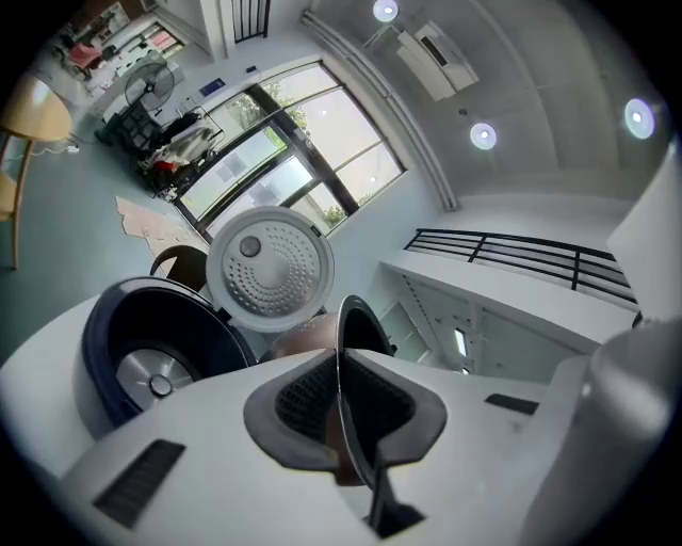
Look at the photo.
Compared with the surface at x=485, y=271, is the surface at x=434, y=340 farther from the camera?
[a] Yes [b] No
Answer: a
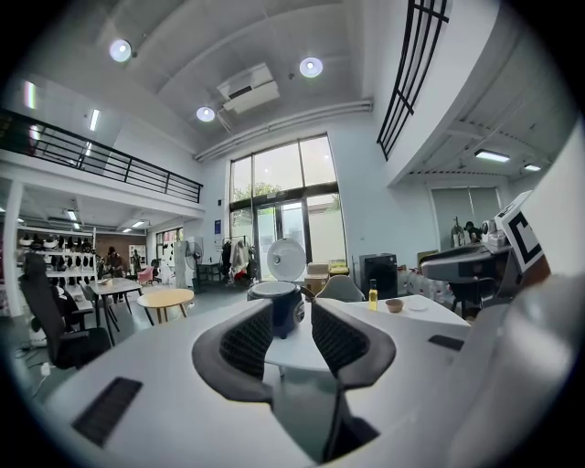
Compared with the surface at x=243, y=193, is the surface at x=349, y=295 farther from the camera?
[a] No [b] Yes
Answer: a
